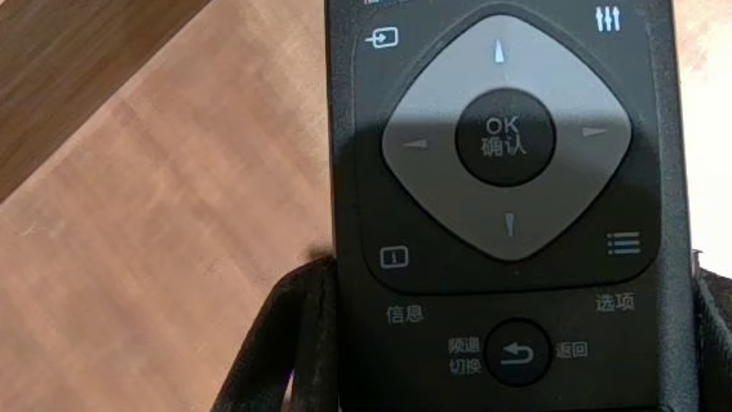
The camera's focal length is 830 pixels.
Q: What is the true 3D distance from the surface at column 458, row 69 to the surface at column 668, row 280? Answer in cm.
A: Around 3.2 cm.
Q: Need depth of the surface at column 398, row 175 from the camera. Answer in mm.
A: Around 91 mm.
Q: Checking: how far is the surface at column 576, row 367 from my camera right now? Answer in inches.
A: Around 3.3 in.
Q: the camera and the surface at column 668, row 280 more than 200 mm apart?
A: No.
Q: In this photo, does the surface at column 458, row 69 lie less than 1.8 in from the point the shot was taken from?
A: No.
